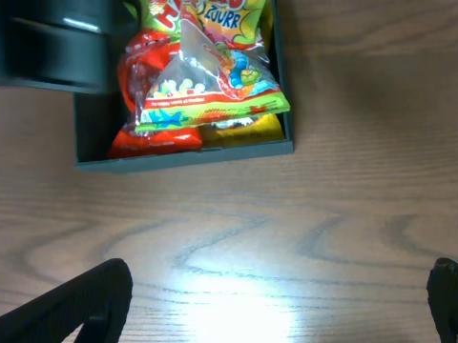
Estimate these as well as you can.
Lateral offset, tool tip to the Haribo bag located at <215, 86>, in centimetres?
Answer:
left by 5.2
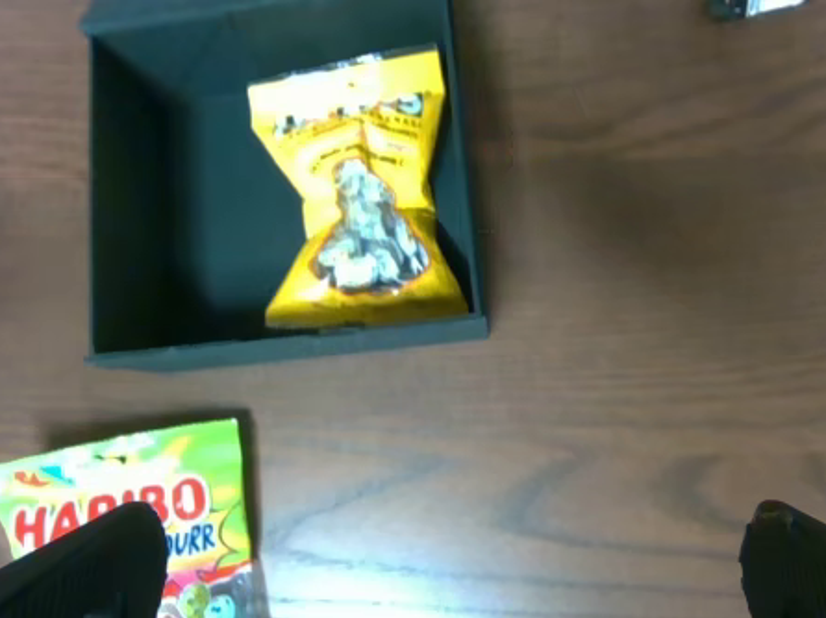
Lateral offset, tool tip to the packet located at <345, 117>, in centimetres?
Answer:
left by 5.9
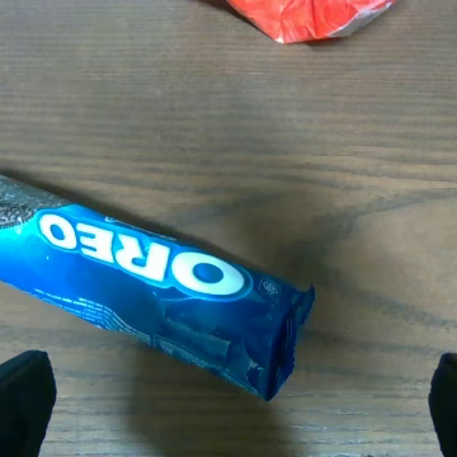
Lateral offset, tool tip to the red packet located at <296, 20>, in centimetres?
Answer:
right by 3.4
